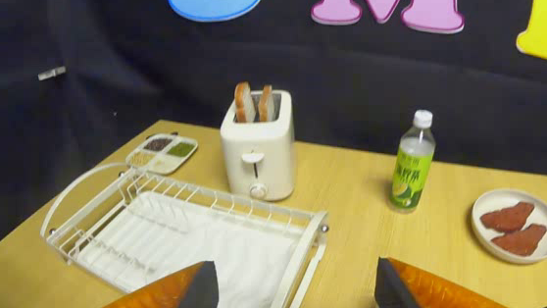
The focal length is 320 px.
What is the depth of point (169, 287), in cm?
11.0
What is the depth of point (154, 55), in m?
0.83
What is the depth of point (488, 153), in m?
0.76
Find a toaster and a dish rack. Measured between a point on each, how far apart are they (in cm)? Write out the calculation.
Toaster: pixel (257, 144), depth ≈ 51.8 cm
Dish rack: pixel (157, 225), depth ≈ 50.5 cm
Gap in the image plane ≈ 24.1 cm
Depth gap = 51.8 − 50.5 = 1.3 cm
Total distance = √(gap in the image plane² + depth gap²) = √(24.1² + 1.3²) = 24.1 cm
